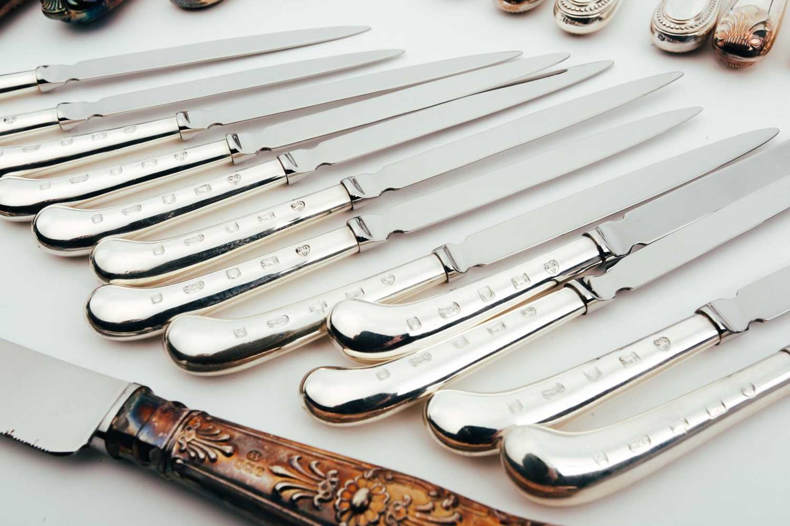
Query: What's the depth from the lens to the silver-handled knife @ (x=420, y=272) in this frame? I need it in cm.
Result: 27.5
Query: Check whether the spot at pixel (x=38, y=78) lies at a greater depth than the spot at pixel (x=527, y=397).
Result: yes
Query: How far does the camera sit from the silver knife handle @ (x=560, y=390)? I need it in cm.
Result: 24.0
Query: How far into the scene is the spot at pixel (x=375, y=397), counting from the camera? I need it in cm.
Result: 24.1
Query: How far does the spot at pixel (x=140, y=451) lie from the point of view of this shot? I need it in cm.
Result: 23.5
